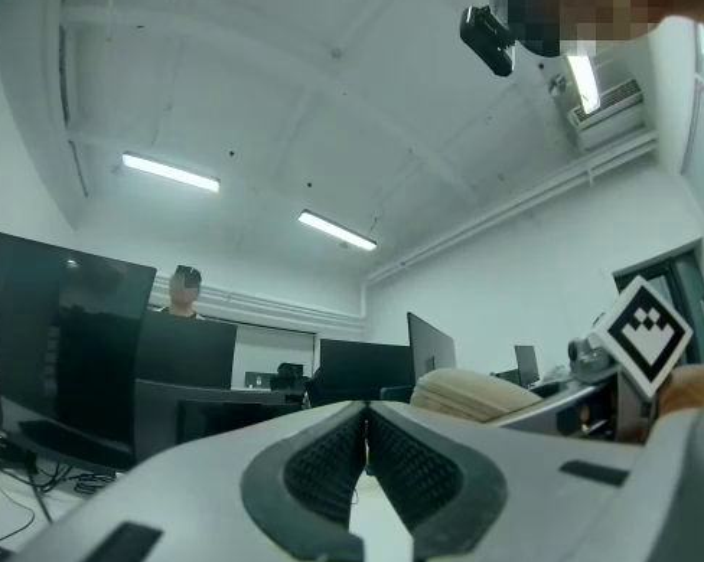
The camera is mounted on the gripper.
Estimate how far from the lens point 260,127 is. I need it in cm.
206.8

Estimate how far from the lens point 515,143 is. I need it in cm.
200.3

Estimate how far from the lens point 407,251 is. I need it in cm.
363.3

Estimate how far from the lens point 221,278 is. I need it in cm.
317.2

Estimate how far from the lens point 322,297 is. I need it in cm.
400.8

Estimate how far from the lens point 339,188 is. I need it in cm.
289.4

